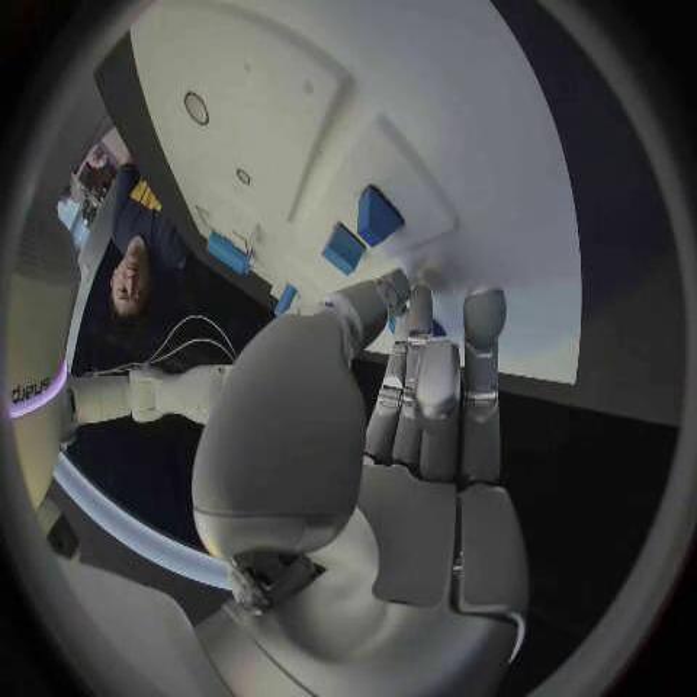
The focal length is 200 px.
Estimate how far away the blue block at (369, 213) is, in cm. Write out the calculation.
Physical size ≈ 1.8 cm
Opposite edges: (359, 201), (388, 234)
Size in the image = √((388 - 359)² + (234 - 201)²) = 44 px
Distance = focal length × physical size / size in the image = 200 × 1.8 / 44 = 8.2 cm
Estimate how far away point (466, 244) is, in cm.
8.3
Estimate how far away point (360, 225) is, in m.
0.081
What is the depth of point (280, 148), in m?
0.076
